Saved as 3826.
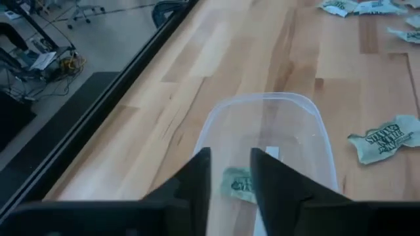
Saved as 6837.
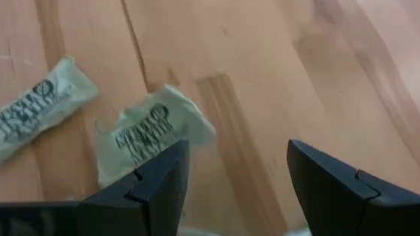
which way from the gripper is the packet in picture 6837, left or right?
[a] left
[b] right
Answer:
a
